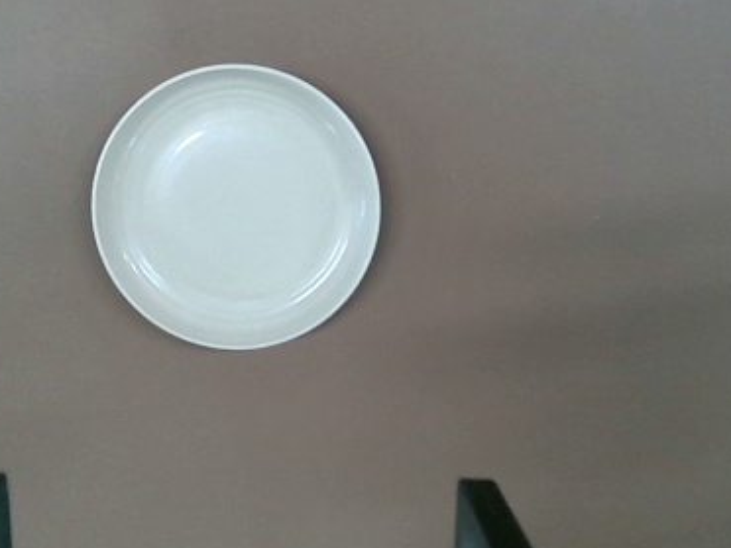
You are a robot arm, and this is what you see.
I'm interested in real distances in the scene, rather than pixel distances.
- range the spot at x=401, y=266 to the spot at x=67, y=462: 0.30 m
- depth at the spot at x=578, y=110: 0.55 m
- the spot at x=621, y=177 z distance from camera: 0.56 m
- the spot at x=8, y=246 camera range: 0.53 m
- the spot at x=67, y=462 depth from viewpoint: 0.57 m
